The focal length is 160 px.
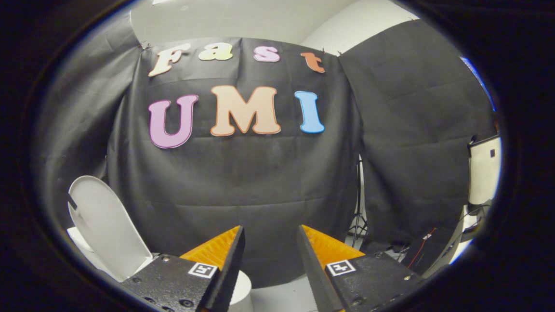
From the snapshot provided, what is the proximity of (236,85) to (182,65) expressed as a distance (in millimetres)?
500

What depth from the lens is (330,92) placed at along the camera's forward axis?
997 mm

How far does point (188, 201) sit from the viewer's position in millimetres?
684

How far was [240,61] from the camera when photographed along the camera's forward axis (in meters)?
0.872

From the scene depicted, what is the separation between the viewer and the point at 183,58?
0.764 metres

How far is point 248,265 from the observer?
2.272 feet

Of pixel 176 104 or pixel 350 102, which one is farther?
pixel 350 102

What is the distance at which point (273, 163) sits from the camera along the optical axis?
2.686 feet

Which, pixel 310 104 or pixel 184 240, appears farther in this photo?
pixel 310 104

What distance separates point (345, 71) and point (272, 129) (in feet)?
3.200

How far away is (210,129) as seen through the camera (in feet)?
2.492

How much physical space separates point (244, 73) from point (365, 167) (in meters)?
1.098

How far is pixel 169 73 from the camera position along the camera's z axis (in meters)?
0.719

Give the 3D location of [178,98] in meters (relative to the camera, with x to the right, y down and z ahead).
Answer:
(-0.595, -0.398, 0.734)

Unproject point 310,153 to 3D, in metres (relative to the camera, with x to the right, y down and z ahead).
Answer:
(0.187, -0.018, 0.881)

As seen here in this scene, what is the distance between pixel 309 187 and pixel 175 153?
2.524 feet
